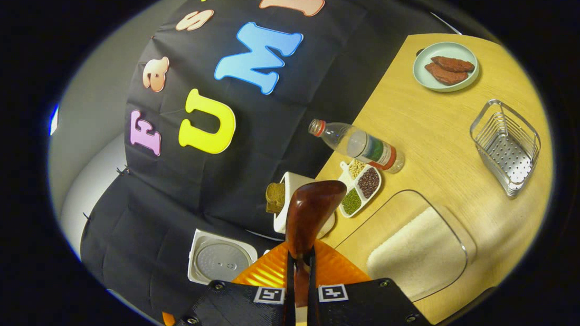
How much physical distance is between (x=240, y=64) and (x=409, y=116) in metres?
0.659

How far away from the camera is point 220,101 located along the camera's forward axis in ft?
2.229

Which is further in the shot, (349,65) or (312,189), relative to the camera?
(349,65)

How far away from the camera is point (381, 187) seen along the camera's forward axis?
358mm

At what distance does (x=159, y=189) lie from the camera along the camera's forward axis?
3.040ft

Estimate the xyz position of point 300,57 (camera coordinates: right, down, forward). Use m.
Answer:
(0.032, -0.474, 0.549)

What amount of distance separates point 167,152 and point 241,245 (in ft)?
2.451

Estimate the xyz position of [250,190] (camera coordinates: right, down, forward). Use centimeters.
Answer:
(-21.7, 17.3, 91.9)

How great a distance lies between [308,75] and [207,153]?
24.90 inches

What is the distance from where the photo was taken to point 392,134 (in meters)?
0.383

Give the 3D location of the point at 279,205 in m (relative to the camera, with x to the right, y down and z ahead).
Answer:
(-0.030, 0.140, 0.477)

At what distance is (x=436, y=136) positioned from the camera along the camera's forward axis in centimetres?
24.0

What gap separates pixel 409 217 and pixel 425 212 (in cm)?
3.6

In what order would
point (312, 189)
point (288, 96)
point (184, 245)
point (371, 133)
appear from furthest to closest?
point (184, 245), point (288, 96), point (371, 133), point (312, 189)

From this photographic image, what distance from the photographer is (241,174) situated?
2.850 ft

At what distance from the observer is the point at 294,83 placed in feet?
2.022

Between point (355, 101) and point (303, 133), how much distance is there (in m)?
0.281

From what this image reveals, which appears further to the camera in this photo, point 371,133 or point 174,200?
point 174,200

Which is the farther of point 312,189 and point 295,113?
point 295,113

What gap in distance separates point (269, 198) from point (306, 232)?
410 mm

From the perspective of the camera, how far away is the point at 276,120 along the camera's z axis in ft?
2.333

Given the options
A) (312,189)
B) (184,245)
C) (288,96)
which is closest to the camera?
(312,189)

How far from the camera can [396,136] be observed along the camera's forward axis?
0.367 metres
